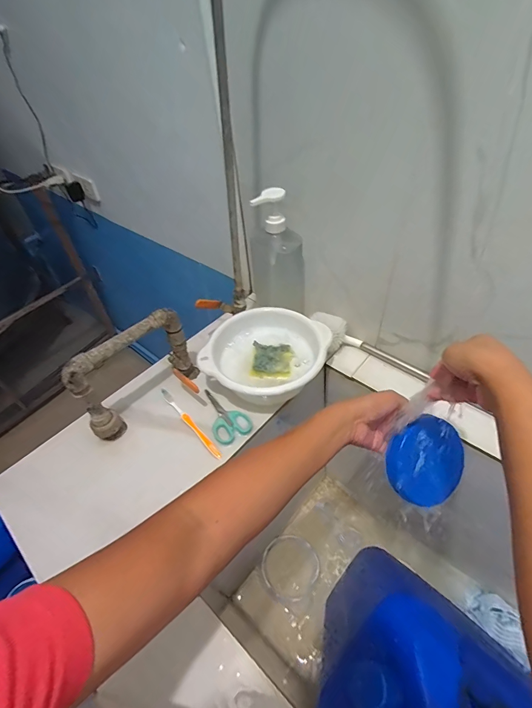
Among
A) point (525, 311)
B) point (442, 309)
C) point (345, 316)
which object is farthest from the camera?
point (345, 316)

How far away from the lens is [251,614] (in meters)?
0.728

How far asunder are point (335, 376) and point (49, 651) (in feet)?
1.852

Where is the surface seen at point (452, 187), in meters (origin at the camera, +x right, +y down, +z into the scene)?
(0.231, -0.207, 0.429)

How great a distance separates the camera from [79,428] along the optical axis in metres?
0.569

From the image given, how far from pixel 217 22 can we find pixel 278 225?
264 millimetres

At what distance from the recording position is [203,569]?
0.282 meters

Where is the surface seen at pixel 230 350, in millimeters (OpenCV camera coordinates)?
(-67, -7, 655)

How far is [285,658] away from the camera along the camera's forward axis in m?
0.684

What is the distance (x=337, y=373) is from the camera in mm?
670

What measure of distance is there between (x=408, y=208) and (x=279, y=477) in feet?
1.308

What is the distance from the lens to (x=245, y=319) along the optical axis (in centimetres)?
65.4

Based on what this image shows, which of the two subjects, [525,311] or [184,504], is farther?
[525,311]

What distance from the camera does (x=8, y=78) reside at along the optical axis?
1.372 meters

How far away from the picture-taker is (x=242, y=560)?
0.801m

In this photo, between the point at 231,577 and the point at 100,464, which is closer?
the point at 100,464

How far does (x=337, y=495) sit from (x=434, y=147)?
76.4cm

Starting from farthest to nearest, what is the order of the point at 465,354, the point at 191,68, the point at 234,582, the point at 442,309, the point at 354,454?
the point at 191,68 → the point at 354,454 → the point at 234,582 → the point at 442,309 → the point at 465,354

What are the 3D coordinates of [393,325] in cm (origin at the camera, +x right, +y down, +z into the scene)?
(22.7, -5.1, 61.8)

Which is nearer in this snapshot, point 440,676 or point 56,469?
point 440,676

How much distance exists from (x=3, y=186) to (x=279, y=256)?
1199 millimetres

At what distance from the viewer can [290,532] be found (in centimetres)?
83.8

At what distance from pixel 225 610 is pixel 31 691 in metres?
0.678
